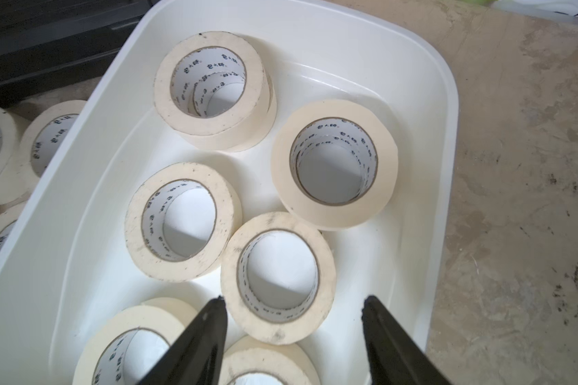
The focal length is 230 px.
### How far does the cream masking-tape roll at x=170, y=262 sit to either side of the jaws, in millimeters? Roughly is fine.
left 122

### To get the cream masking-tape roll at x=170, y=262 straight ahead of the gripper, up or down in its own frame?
down

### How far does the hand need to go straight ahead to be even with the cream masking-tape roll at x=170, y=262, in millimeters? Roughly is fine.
107

